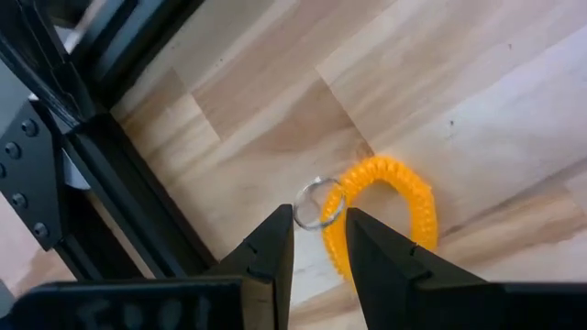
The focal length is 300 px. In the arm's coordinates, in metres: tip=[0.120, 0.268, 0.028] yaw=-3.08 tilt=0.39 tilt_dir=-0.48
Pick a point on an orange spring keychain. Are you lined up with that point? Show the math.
Orange spring keychain: pixel (390, 215)
Going straight down, the gripper lands at: (334, 205)
Offset right in the picture ≈ 0.023 m
Offset up in the picture ≈ -0.003 m
Picture right, in the arm's axes = (cos(yaw), sin(yaw)) = (cos(-3.08), sin(-3.08)) = (-0.998, -0.062)
Picture up, in the arm's axes = (-sin(yaw), cos(yaw)) = (0.062, -0.998)
Move = offset right × picture right + offset up × picture up = 0.023 × (-0.998, -0.062) + (-0.003) × (0.062, -0.998) = (-0.023, 0.002) m
New position = tip + move = (0.120, 0.268) + (-0.023, 0.002) = (0.097, 0.270) m
Length of the move = √((-0.023)² + 0.002²) = 0.023 m
Lined up (within 0.02 m)? 0.023 ≥ 0.02, so no
